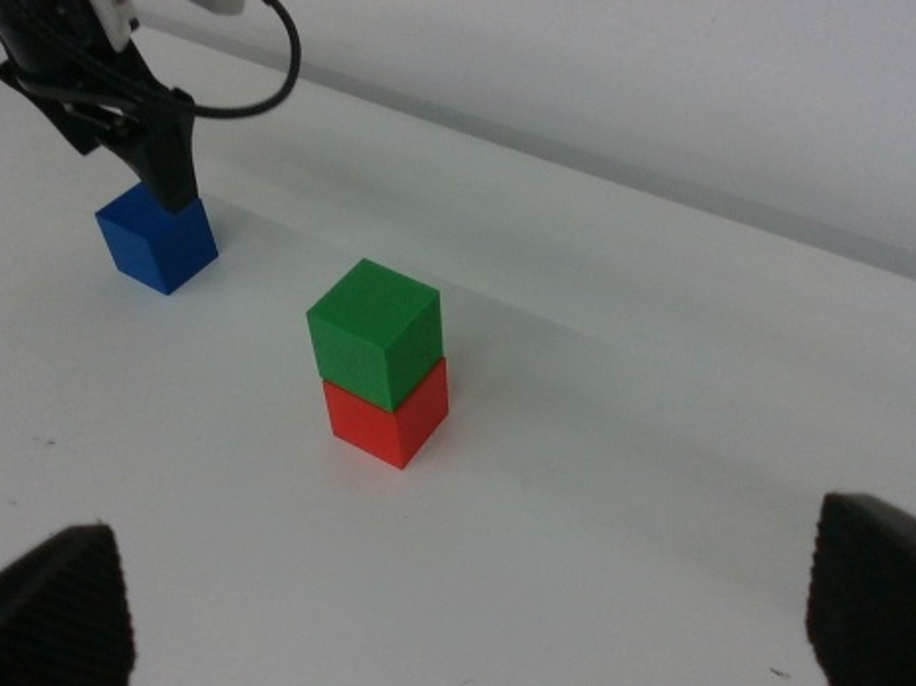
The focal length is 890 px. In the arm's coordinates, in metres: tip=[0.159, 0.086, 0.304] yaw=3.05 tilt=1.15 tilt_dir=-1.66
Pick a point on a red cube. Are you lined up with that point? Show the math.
Red cube: at (387, 419)
Where the gripper would land, going straight down: below the image
Error right in the image ~ -0.035 m
Error up in the image ~ 0.258 m
Image right, in the arm's axes = (cos(yaw), sin(yaw)) = (cos(3.05), sin(3.05)) = (-0.996, 0.091)
Image up, in the arm's axes = (-sin(yaw), cos(yaw)) = (-0.091, -0.996)
Move = error right * image right + error up * image up = -0.035 * (-0.996, 0.091) + 0.258 * (-0.091, -0.996) = (0.011, -0.260) m
Goal = tip + move = (0.159, 0.086) + (0.011, -0.260) = (0.170, -0.174) m
Length of the move = sqrt(0.011**2 + (-0.260)**2) = 0.260 m
Lined up (within 0.02 m)? 0.260 >= 0.02, so no
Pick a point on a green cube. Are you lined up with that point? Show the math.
Green cube: at (373, 330)
Where the gripper would land, going straight down: below the image
Error right in the image ~ -0.039 m
Error up in the image ~ 0.265 m
Image right, in the arm's axes = (cos(yaw), sin(yaw)) = (cos(3.05), sin(3.05)) = (-0.996, 0.091)
Image up, in the arm's axes = (-sin(yaw), cos(yaw)) = (-0.091, -0.996)
Move = error right * image right + error up * image up = -0.039 * (-0.996, 0.091) + 0.265 * (-0.091, -0.996) = (0.015, -0.267) m
Goal = tip + move = (0.159, 0.086) + (0.015, -0.267) = (0.174, -0.181) m
Length of the move = sqrt(0.015**2 + (-0.267)**2) = 0.267 m
Lined up (within 0.02 m)? 0.267 >= 0.02, so no
